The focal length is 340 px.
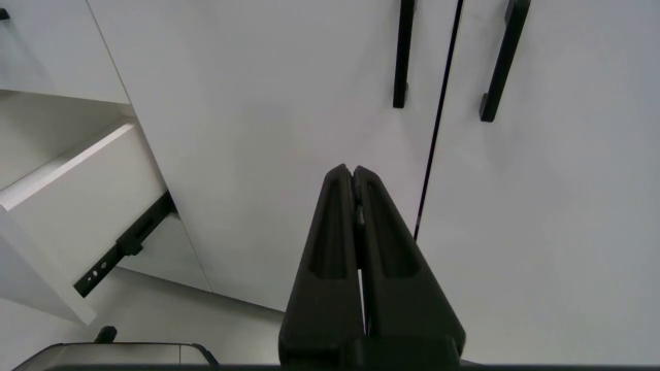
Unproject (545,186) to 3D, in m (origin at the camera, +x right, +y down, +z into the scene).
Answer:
(0.227, -0.004, 0.348)

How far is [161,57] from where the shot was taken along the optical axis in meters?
0.39

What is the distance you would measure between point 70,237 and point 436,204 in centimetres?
45.6

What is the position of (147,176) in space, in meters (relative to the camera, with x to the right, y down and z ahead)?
(-0.279, -0.019, 0.521)

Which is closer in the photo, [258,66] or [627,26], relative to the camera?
[627,26]

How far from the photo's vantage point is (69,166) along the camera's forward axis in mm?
412

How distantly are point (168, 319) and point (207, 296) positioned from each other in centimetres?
9.7

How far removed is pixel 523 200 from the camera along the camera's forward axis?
365 millimetres

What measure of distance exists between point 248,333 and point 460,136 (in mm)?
632

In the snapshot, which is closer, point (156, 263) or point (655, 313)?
point (655, 313)

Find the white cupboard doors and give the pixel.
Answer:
(308, 83)

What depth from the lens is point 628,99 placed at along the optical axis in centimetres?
27.9

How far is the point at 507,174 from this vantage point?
13.86 inches

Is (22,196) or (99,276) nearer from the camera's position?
(22,196)

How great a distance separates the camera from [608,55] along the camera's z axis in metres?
0.26

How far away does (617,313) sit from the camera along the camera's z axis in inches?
16.76

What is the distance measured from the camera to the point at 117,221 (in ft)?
1.57

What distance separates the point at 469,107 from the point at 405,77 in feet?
0.24
